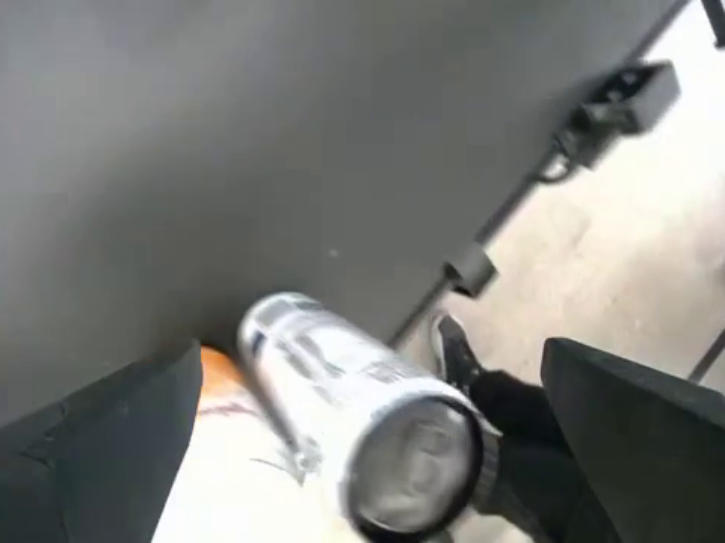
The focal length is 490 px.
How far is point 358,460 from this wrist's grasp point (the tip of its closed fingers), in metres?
0.052

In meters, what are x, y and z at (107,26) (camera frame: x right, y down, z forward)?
(-0.122, -0.117, 0.225)

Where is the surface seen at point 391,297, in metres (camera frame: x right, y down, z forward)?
(0.018, 0.017, 0.319)

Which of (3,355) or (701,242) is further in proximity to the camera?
(701,242)

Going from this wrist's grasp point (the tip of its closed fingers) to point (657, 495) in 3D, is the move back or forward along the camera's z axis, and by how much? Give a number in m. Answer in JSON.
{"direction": "back", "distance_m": 0.031}

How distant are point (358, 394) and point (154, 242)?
0.151 meters

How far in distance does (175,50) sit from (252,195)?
8.2 centimetres

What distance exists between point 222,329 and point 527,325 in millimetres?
1425

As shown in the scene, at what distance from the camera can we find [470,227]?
336 mm

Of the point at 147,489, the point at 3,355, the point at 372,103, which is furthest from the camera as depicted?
the point at 372,103

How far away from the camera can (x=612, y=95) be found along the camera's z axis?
0.349 meters

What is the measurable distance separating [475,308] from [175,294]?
50.25 inches

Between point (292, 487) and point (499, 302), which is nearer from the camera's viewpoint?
point (292, 487)

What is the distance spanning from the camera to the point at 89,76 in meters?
0.225

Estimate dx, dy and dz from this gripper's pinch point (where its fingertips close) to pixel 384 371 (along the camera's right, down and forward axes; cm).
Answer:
(0.5, 1.4, 5.8)

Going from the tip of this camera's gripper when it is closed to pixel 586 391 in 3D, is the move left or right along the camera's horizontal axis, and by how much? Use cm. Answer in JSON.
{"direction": "right", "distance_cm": 4.0}

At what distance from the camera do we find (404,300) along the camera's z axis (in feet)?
1.060

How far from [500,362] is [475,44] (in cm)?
134.5

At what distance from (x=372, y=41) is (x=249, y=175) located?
0.349 feet

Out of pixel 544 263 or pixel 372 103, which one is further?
pixel 544 263

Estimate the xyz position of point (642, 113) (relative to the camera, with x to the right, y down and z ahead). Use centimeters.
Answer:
(17.9, -10.1, 32.7)

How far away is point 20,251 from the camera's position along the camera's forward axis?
8.79 inches

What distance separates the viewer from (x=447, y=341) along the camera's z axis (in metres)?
1.403

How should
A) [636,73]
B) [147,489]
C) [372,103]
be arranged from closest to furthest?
[147,489]
[372,103]
[636,73]

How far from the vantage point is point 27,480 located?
0.175 feet

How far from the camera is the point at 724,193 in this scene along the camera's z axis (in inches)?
73.73

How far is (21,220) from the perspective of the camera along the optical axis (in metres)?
0.222
